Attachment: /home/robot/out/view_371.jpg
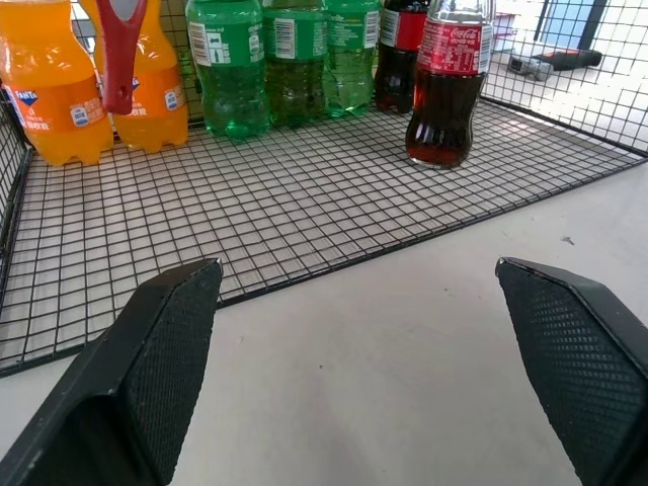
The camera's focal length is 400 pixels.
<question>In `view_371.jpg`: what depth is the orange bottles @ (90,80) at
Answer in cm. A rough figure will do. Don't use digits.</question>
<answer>Thirty-two centimetres</answer>
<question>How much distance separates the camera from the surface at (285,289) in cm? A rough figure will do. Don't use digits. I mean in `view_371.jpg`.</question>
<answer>Twenty-three centimetres</answer>
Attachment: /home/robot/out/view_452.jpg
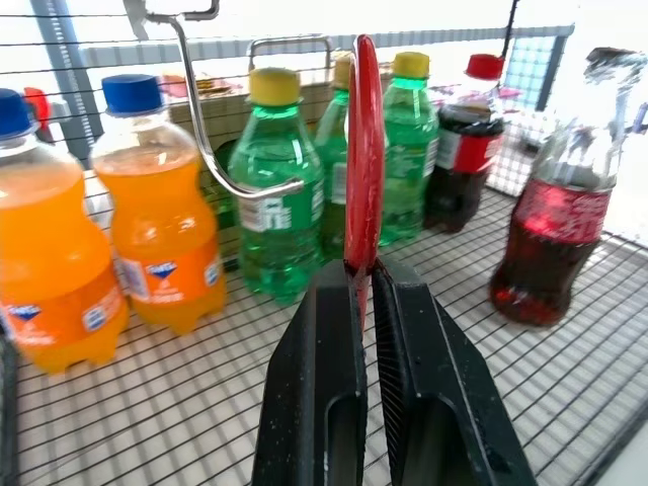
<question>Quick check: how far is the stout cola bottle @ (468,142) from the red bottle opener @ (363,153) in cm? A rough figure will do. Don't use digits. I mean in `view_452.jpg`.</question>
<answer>Thirty centimetres</answer>
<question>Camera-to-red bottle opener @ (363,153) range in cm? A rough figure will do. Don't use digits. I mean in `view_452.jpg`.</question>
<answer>Nine centimetres</answer>
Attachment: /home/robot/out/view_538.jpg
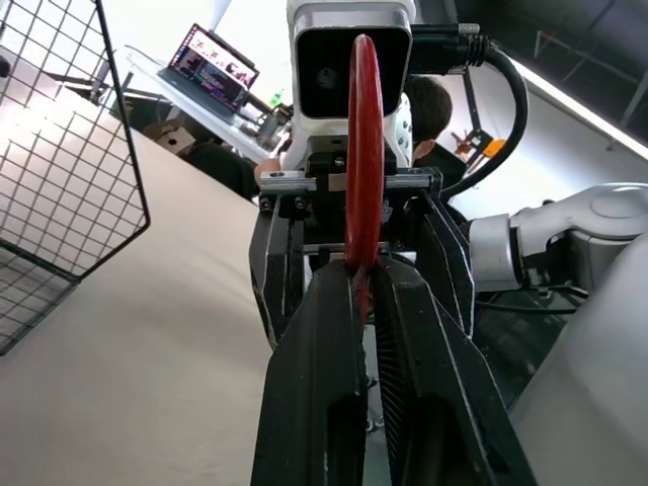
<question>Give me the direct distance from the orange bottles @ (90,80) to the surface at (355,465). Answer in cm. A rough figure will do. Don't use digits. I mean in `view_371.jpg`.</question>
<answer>Thirty-four centimetres</answer>
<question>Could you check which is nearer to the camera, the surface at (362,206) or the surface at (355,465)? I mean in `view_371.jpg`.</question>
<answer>The surface at (355,465)</answer>
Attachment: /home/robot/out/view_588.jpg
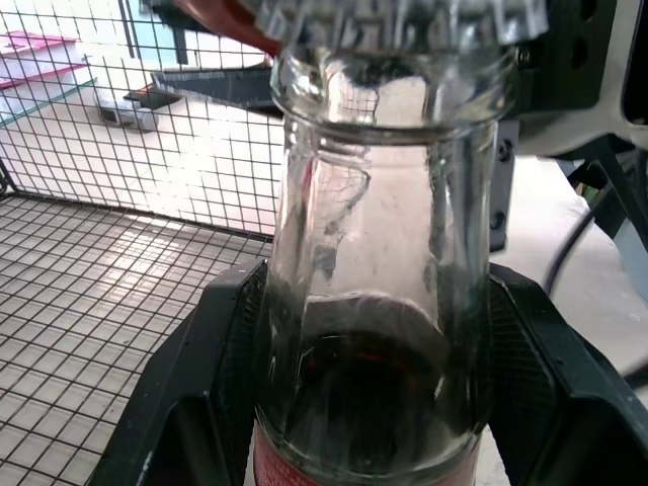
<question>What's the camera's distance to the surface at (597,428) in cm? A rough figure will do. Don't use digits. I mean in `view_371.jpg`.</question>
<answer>Seven centimetres</answer>
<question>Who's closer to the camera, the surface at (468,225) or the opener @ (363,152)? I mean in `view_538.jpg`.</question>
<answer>The opener @ (363,152)</answer>
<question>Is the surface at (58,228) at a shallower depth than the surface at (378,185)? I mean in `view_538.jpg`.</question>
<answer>No</answer>
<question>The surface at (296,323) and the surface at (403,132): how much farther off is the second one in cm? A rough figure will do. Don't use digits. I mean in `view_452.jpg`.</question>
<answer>Twenty-six centimetres</answer>
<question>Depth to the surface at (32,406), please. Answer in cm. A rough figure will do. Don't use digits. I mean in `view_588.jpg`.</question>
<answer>Twenty centimetres</answer>
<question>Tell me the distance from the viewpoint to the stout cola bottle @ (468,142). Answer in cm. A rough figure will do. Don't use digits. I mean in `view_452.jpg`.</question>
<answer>Thirty-six centimetres</answer>
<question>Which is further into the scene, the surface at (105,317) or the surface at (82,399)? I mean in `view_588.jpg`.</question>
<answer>The surface at (105,317)</answer>
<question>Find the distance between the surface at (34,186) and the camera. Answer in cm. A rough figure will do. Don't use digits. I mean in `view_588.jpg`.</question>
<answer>Thirty-six centimetres</answer>
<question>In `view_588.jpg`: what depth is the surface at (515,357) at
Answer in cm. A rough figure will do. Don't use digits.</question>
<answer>Seven centimetres</answer>
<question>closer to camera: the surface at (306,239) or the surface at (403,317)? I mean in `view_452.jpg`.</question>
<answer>The surface at (403,317)</answer>
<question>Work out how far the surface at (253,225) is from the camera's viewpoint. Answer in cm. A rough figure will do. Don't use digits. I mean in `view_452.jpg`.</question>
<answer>Twenty-nine centimetres</answer>
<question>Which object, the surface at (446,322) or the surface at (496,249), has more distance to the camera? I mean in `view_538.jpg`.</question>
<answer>The surface at (496,249)</answer>
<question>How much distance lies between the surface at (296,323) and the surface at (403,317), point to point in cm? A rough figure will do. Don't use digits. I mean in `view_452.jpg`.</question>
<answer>Two centimetres</answer>
